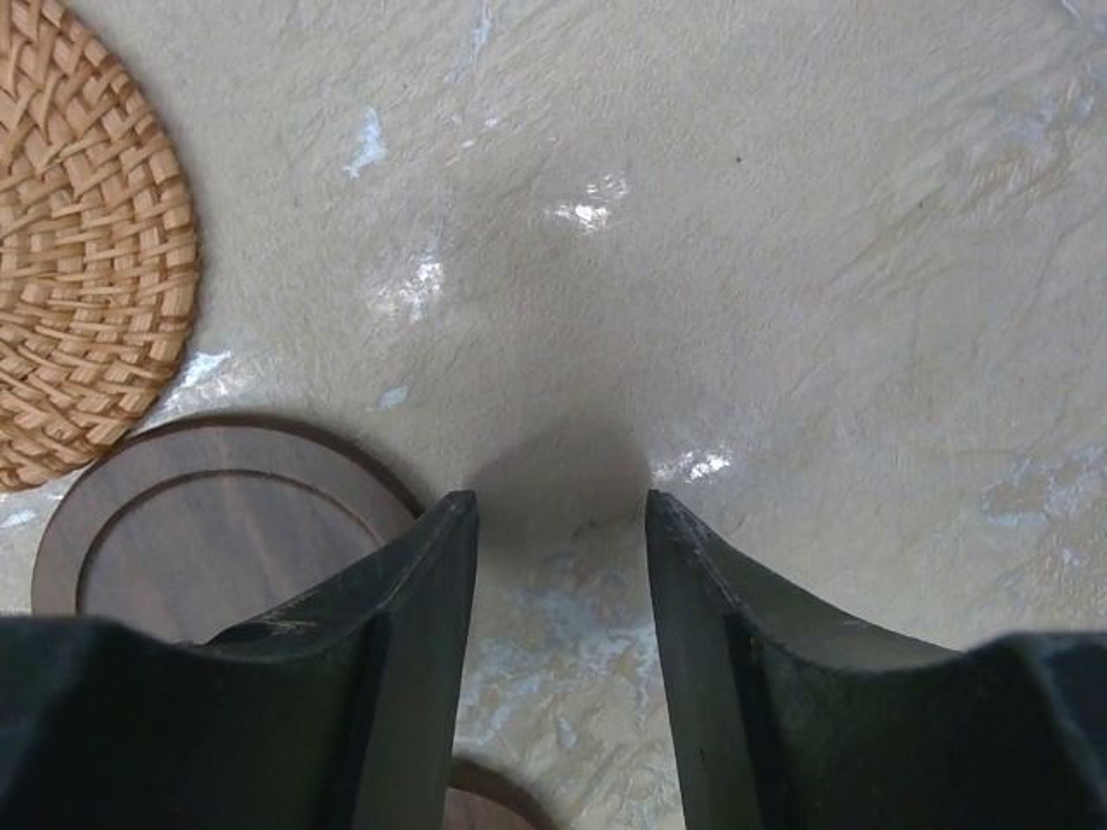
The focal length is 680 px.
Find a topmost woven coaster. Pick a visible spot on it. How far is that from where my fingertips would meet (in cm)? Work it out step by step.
Where the fingertips would meet: at (560, 507), depth ≈ 14.9 cm
Topmost woven coaster: at (97, 234), depth ≈ 13.2 cm
Ahead = object depth - fingertip depth = 13.2 - 14.9 = -1.7 cm
Right of the fingertips ≈ -9.1 cm
Down from the fingertips ≈ -5.6 cm
Total distance = sqrt(ahead^2 + right^2 + down^2) = sqrt((-1.7)^2 + (-9.1)^2 + (-5.6)^2) = 10.8 cm
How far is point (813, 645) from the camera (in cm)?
6.6
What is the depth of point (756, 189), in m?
0.144
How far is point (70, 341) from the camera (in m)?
0.136
